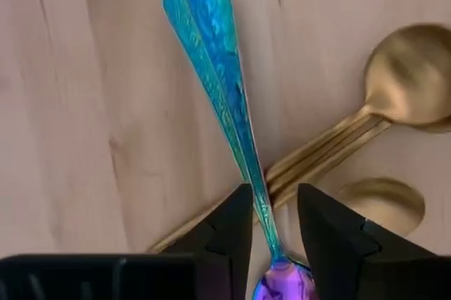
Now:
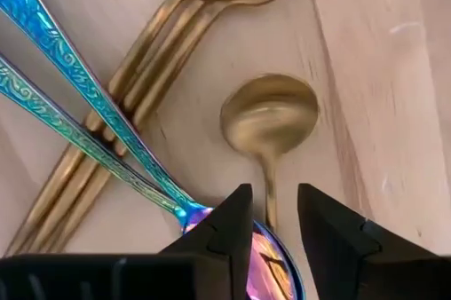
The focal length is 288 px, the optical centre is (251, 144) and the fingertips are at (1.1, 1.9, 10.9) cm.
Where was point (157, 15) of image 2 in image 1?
[339, 123]
